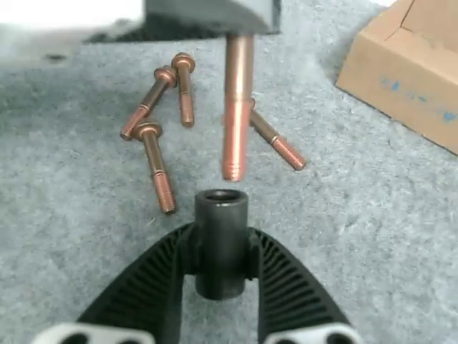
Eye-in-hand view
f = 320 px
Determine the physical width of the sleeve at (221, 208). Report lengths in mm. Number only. 18
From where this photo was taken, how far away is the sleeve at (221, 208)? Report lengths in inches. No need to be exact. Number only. 4
